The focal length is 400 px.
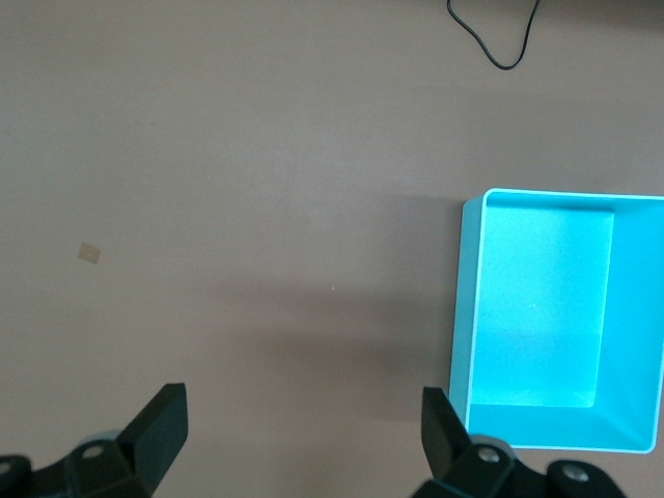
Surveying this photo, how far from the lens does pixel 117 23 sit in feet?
1.79

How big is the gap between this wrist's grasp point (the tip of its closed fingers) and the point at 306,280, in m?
0.41

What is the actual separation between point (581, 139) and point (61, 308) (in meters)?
0.78

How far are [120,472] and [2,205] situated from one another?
2.090ft

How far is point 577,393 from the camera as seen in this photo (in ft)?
1.94

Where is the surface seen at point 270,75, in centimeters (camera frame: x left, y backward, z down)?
(8.9, -55.4, -24.3)

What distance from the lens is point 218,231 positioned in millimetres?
570

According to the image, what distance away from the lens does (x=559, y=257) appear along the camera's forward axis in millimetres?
576

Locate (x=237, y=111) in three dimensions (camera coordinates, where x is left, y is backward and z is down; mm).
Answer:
(136, -557, -194)

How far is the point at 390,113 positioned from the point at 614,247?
0.37m

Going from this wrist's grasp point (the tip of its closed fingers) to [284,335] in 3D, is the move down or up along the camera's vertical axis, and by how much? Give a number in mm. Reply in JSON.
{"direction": "down", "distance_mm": 64}

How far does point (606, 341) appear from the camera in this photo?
578 millimetres

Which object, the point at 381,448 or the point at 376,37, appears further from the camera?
the point at 381,448

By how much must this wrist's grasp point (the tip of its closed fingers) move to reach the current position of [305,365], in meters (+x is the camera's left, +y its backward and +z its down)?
(0.032, -0.422, 0.108)

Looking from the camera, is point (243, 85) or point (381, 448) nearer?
point (243, 85)

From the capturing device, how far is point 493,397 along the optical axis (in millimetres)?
590

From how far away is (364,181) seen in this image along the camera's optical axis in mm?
566

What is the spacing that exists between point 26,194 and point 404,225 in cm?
53.8

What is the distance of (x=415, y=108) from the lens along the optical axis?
559 mm

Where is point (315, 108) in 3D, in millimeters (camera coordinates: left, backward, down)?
(26, -558, -198)

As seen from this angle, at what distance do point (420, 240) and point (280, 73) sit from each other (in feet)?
1.00

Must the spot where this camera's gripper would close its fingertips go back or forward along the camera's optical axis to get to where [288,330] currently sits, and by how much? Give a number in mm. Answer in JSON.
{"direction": "forward", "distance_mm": 418}

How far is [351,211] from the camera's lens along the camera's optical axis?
0.57 m

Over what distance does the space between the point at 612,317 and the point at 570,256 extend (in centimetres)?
10.4
